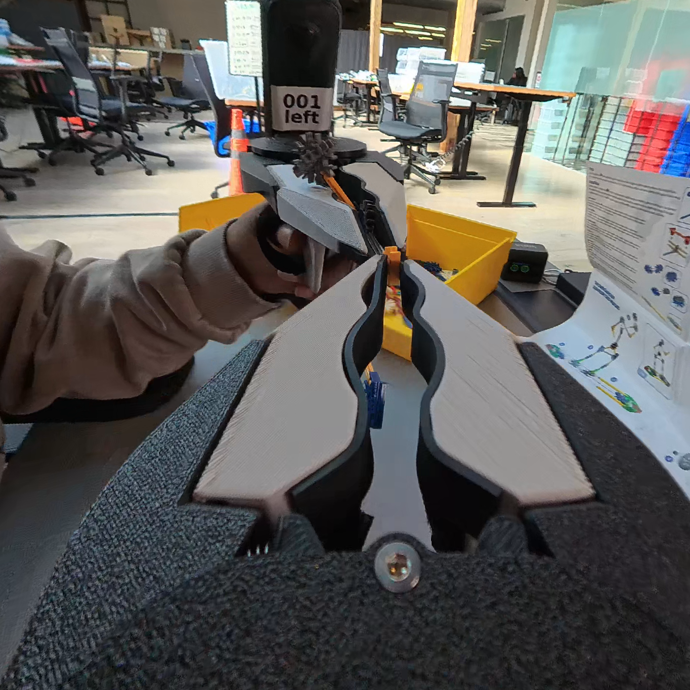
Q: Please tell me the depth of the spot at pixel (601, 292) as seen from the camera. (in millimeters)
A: 477 mm
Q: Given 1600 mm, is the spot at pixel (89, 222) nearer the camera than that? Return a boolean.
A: False
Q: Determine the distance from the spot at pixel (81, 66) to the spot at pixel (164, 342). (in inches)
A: 167.2 in
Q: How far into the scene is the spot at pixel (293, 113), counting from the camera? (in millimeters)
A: 260 mm
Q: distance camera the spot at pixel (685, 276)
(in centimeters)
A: 32.3 cm
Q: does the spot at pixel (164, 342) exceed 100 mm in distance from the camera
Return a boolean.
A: True
